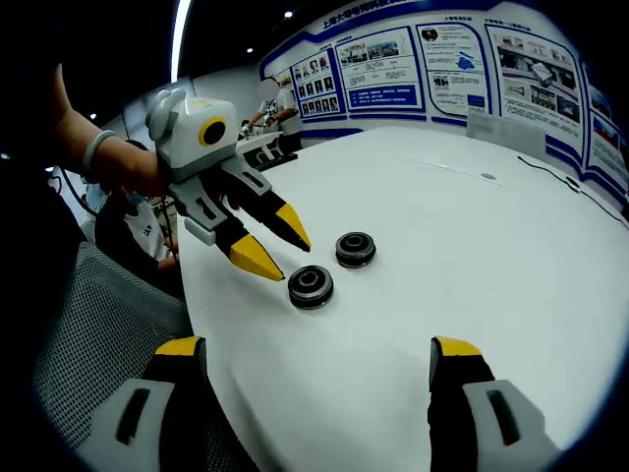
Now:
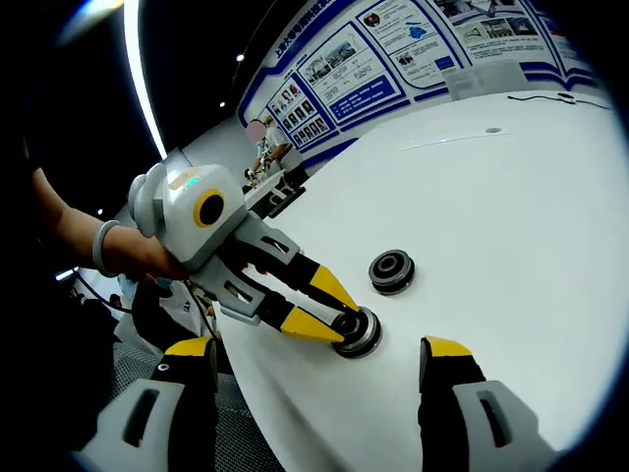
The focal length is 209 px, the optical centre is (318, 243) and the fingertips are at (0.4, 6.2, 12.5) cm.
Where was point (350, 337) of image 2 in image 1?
[304, 288]
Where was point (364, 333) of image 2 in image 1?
[318, 289]
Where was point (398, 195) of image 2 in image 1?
[381, 192]
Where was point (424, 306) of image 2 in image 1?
[378, 285]
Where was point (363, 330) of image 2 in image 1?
[318, 286]
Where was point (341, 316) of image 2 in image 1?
[303, 269]
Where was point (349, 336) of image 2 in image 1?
[304, 287]
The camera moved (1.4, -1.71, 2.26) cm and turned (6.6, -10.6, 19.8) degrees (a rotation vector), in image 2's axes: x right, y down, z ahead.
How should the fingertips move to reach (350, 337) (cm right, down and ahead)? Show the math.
Same point in image 1: (304, 288)
Lens distortion: too large to triangulate
Estimated depth ≈ 14.6 cm
Right of the camera ≈ 2.4 cm
Down from the camera ≈ 7.2 cm
From the fingertips = (right, down, depth) − fingertips = (2.4, 7.2, 14.6) − (0.4, 6.2, 12.5) = (2.0, 1.0, 2.1) cm
Between the fingers? no
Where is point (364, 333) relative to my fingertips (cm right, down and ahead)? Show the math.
Same point in image 1: (318, 289)
Lens distortion: too large to triangulate
Estimated depth ≈ 14.4 cm
Right of the camera ≈ 3.4 cm
Down from the camera ≈ 6.8 cm
From the fingertips = (right, down, depth) − fingertips = (3.4, 6.8, 14.4) − (0.4, 6.2, 12.5) = (3.0, 0.6, 1.9) cm
Between the fingers? no
